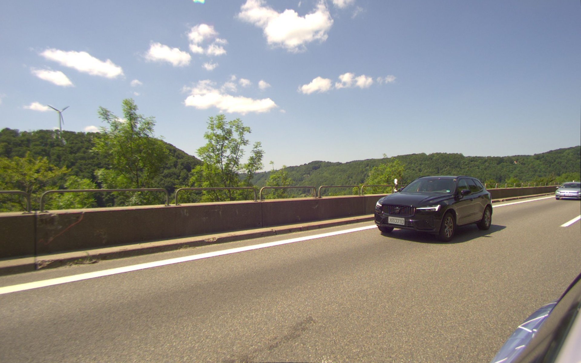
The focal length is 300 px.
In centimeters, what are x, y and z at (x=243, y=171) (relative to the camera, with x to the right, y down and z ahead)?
(-234, -31, 1627)

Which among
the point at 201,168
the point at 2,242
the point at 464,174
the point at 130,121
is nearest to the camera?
the point at 2,242

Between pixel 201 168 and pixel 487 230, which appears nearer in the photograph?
pixel 487 230

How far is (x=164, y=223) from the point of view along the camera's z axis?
686 cm

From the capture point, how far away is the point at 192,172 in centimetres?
1526

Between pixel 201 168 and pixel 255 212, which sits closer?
pixel 255 212

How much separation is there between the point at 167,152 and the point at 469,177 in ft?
41.2

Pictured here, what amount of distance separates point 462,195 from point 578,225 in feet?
17.3

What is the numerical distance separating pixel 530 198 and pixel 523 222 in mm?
16215

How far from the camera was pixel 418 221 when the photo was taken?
24.0 feet

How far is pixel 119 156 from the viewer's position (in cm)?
1233

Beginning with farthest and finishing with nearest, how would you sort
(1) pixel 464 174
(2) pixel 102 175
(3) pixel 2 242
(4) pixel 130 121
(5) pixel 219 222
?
(4) pixel 130 121 > (2) pixel 102 175 > (1) pixel 464 174 > (5) pixel 219 222 > (3) pixel 2 242

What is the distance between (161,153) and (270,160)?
8.16 meters

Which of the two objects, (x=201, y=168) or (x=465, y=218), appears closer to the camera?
(x=465, y=218)

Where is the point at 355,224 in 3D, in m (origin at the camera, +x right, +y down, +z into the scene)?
(2.28, 1.46, 9.88)

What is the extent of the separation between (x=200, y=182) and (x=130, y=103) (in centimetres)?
478

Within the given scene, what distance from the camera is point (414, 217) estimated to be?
24.4ft

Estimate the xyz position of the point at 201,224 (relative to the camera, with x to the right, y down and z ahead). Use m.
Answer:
(-2.09, 1.10, 7.42)

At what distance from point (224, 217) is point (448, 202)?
561cm

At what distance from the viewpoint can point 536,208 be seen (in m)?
15.3

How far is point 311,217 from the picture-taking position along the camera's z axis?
9.87 metres

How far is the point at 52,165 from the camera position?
10436 millimetres

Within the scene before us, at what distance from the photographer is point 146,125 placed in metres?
14.2
